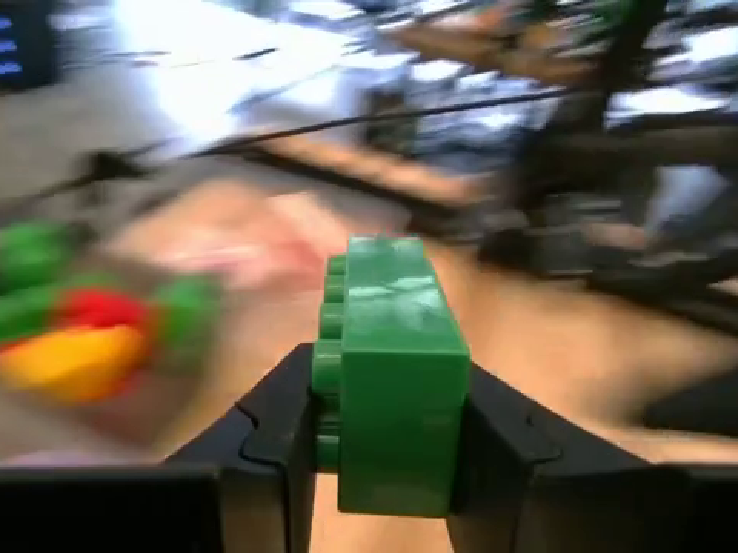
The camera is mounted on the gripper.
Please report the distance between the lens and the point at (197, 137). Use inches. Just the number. 110
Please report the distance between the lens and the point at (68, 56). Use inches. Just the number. 127
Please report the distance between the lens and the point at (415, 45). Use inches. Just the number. 67
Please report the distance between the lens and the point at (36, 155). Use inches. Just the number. 92
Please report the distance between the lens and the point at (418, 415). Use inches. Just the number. 3
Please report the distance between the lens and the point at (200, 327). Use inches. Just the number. 11
